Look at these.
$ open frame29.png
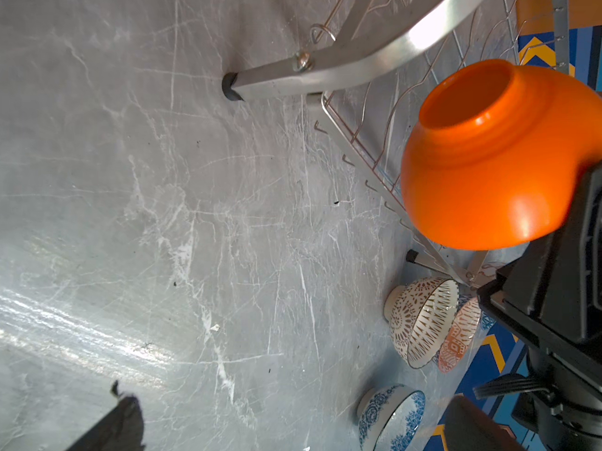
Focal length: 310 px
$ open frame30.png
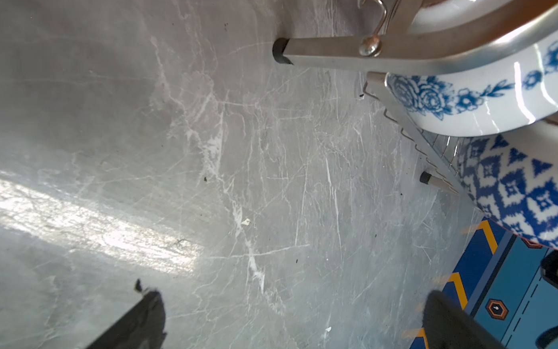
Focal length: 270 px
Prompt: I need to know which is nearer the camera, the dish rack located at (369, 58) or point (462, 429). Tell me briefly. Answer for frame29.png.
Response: The closer one is point (462, 429).

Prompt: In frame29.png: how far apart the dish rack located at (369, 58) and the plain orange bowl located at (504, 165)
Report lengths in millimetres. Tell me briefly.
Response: Somewhere around 81 millimetres.

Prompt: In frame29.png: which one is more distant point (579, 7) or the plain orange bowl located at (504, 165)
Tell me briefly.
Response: Point (579, 7).

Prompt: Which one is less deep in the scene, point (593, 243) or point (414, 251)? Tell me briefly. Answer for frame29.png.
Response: It's point (593, 243).

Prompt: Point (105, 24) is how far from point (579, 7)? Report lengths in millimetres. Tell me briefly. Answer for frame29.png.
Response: 546 millimetres

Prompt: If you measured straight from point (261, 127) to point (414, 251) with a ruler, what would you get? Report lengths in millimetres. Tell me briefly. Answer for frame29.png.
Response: They're about 278 millimetres apart.

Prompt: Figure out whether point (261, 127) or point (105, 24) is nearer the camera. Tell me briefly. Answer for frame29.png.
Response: Point (105, 24) is closer.

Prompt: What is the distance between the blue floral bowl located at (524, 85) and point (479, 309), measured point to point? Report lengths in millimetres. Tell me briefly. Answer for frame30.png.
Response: About 806 millimetres.

